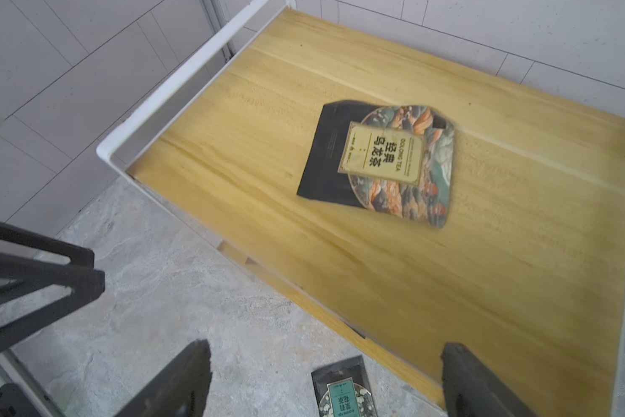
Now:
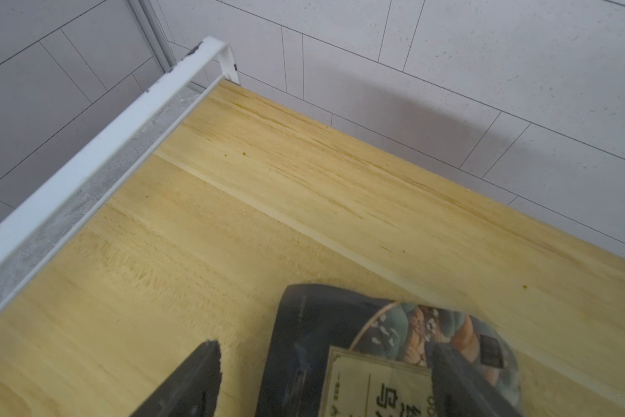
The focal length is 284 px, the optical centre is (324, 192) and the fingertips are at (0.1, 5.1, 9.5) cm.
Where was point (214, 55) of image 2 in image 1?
out of view
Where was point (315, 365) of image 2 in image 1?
[341, 130]
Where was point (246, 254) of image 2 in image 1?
[304, 91]
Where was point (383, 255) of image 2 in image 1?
[384, 90]
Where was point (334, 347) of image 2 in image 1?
[352, 122]
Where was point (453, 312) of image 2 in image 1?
[420, 106]
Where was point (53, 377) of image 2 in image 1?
[210, 138]
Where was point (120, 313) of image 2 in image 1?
[239, 115]
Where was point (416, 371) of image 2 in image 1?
[396, 130]
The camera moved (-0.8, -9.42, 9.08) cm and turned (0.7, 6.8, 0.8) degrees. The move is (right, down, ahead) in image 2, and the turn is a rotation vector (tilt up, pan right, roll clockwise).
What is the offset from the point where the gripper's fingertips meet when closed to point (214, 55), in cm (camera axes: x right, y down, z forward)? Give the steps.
In image 1: out of view, so can't triangulate
Depth by eye ≈ 14.6 cm
Right of the camera ≈ -5.7 cm
Down from the camera ≈ -6.6 cm
Offset = (right, down, depth) - fingertips = (-5.7, -6.6, 14.6) - (0.1, 5.1, 9.5) = (-5.8, -11.7, 5.1) cm
Would closing now pinch that exact spot? no
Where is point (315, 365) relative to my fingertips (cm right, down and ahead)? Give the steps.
In image 1: (341, 130)
Lens distortion: small, but non-square pixels can throw off triangulation
Depth by eye ≈ 10.0 cm
Right of the camera ≈ -0.3 cm
Down from the camera ≈ 5.7 cm
Offset = (right, down, depth) - fingertips = (-0.3, 5.7, 10.0) - (0.1, 5.1, 9.5) = (-0.4, 0.6, 0.5) cm
Would closing now pinch that exact spot? yes
